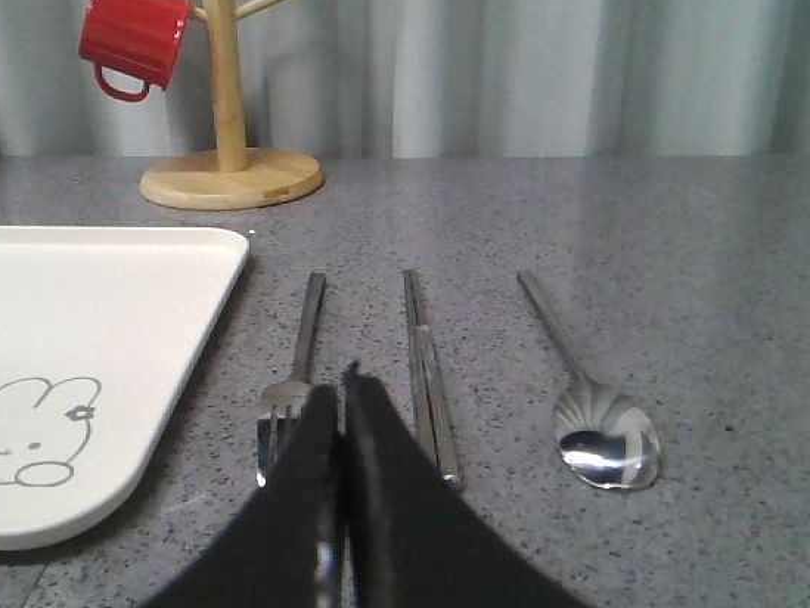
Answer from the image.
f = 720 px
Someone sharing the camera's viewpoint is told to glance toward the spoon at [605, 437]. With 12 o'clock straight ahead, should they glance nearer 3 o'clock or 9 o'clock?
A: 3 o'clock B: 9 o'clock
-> A
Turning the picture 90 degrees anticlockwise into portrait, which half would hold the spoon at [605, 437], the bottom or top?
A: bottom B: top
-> B
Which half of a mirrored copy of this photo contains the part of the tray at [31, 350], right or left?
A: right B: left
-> A
